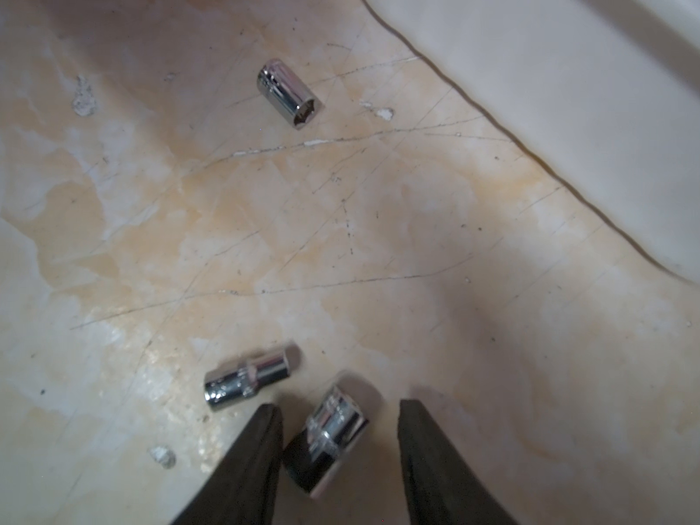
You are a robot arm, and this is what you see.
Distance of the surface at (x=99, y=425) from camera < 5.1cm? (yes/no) no
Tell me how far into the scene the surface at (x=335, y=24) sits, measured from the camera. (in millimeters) roughly 131mm
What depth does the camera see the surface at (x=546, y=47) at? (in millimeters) roughly 94mm
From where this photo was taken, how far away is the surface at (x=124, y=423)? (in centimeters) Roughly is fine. roughly 9cm
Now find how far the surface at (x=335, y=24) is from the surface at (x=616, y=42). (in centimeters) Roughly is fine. roughly 10cm
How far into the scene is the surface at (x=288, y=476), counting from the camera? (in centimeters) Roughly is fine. roughly 10cm
